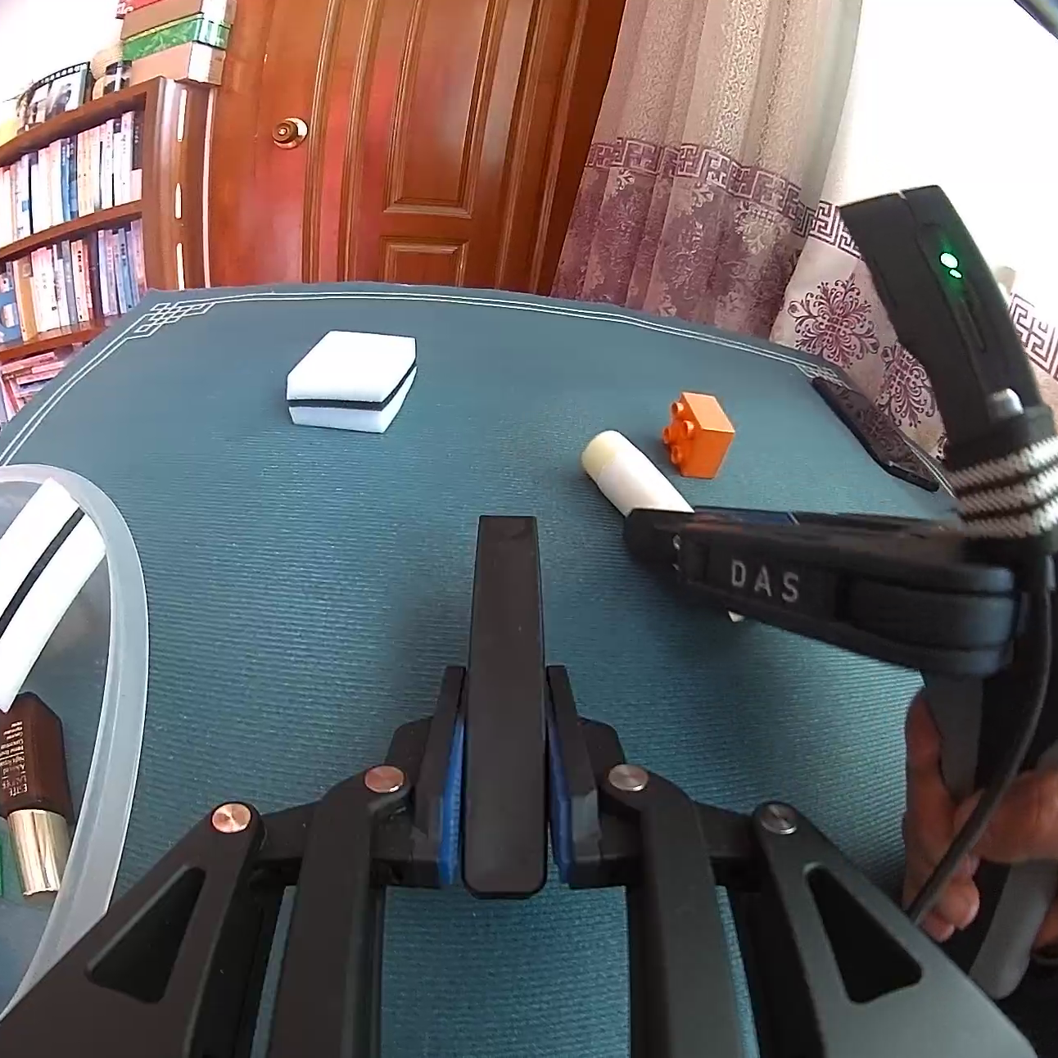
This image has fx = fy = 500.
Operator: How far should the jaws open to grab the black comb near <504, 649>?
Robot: 1.7 cm
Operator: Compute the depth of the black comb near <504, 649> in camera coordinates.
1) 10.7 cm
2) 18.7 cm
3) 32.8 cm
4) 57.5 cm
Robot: 1
